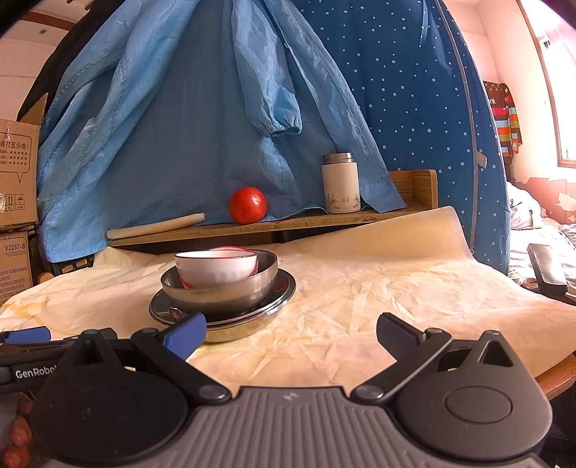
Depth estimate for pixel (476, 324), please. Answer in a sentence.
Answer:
Judging by eye, pixel (476, 324) is 18.7 centimeters from the camera.
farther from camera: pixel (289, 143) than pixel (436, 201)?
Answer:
yep
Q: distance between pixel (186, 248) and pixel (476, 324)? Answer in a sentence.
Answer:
Going straight from pixel (186, 248) to pixel (476, 324) covers 51.4 centimeters.
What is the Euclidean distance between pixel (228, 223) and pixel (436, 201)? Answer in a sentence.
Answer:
The distance of pixel (228, 223) from pixel (436, 201) is about 39.1 centimeters.
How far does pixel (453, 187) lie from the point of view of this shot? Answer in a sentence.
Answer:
Judging by eye, pixel (453, 187) is 47.7 centimeters from the camera.
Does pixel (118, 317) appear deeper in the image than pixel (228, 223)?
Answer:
nope
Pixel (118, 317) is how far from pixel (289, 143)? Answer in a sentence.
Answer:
A string stretched from pixel (289, 143) to pixel (118, 317) would measure 43.6 centimeters.
